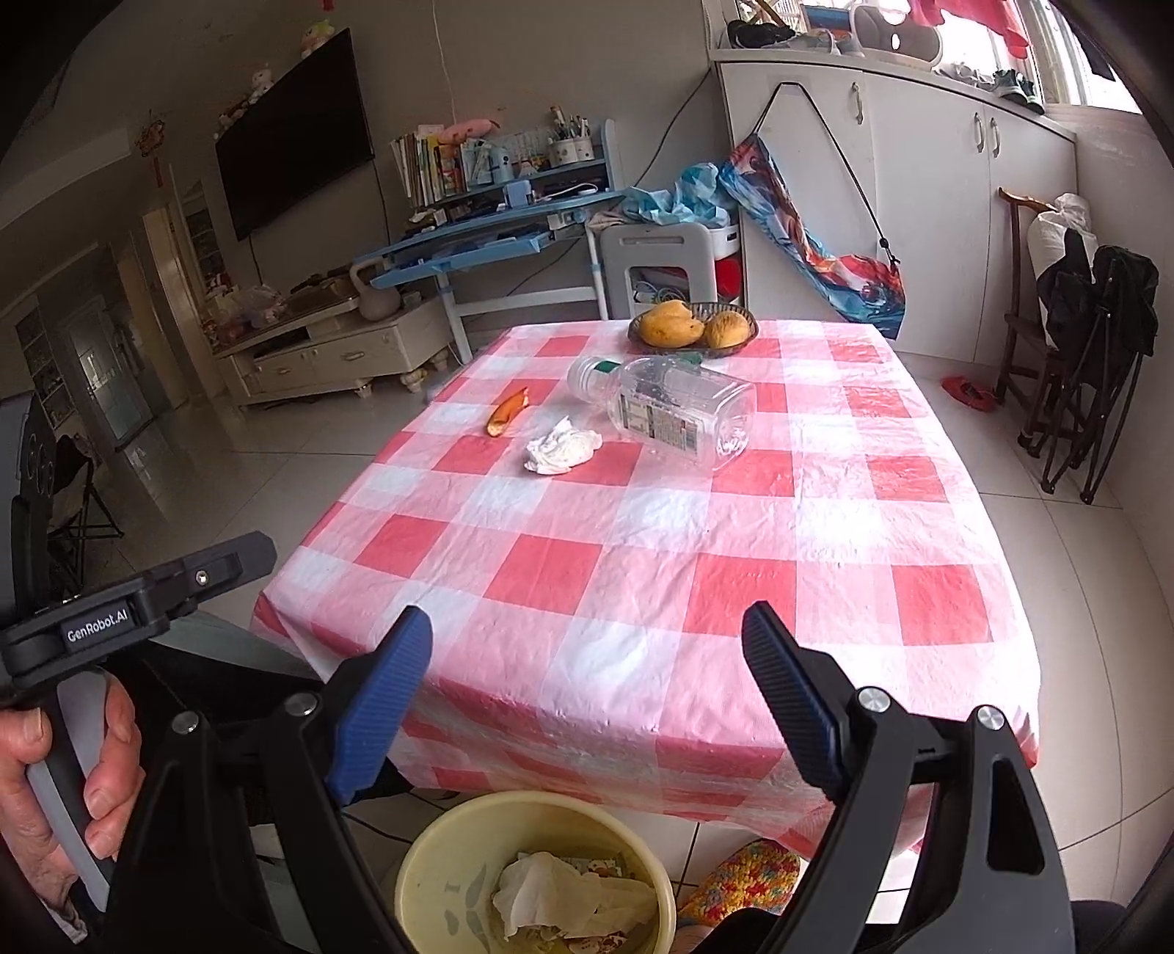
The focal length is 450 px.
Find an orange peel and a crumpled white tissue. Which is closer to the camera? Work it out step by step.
Orange peel: at (508, 413), depth ~ 39.4 cm
Crumpled white tissue: at (562, 448), depth ~ 32.6 cm
Comparison: 32.6 < 39.4
Answer: crumpled white tissue
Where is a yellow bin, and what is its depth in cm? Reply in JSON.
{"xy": [441, 867], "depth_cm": 27.7}
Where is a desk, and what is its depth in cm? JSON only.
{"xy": [661, 558], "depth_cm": 24.7}
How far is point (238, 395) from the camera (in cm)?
206.3
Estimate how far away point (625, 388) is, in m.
0.31
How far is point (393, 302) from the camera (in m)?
1.46
